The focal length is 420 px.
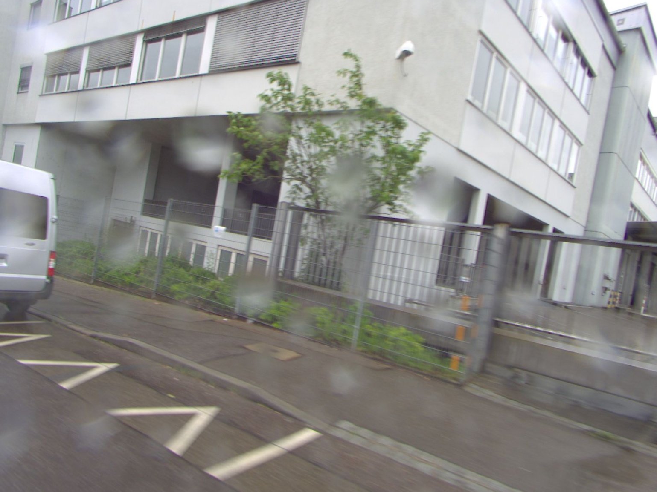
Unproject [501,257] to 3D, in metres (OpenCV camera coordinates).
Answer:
(2.62, 0.17, 6.48)

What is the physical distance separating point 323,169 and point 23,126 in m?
20.4

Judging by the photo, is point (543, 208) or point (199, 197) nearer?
point (543, 208)

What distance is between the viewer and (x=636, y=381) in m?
5.63

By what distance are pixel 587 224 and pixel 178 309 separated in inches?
850

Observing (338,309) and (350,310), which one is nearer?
(350,310)

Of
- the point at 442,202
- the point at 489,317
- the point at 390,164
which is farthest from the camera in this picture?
the point at 442,202

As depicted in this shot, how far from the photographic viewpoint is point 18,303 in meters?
6.50

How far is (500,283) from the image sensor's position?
6.71 meters

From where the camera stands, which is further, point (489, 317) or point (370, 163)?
point (370, 163)

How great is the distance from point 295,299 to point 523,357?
3.83 metres

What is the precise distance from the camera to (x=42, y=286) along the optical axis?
6.38 meters

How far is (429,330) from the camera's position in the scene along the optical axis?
707 cm

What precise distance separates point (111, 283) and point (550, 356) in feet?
31.4

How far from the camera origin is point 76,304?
25.5 ft

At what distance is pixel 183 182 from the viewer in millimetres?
22369

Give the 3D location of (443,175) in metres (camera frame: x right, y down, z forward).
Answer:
(3.21, -1.89, 11.91)

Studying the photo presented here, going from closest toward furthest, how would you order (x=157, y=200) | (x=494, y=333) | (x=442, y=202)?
1. (x=494, y=333)
2. (x=442, y=202)
3. (x=157, y=200)

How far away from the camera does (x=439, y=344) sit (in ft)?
22.6

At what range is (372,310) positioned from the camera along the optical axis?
7639 mm

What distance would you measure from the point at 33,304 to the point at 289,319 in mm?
4178

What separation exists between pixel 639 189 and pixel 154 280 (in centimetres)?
3299

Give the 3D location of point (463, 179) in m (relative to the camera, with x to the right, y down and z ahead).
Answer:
(4.02, -1.91, 12.72)
